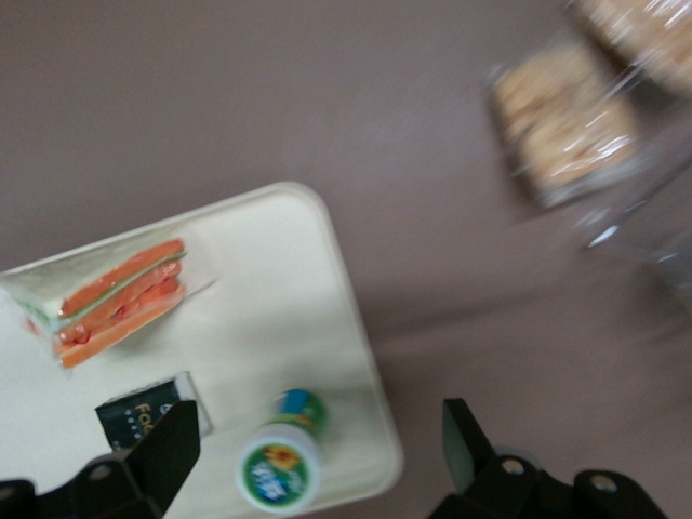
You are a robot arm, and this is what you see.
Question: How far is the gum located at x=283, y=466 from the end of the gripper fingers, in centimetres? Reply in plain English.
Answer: Straight-line range from the fingertips to the gum located at x=283, y=466: 13.4 centimetres.

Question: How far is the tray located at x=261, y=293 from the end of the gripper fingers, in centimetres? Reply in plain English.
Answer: Straight-line range from the fingertips to the tray located at x=261, y=293: 19.7 centimetres.

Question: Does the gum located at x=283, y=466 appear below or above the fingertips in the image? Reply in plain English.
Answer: In the image, the gum located at x=283, y=466 is below the fingertips.

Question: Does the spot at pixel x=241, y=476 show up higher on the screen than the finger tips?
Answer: No.

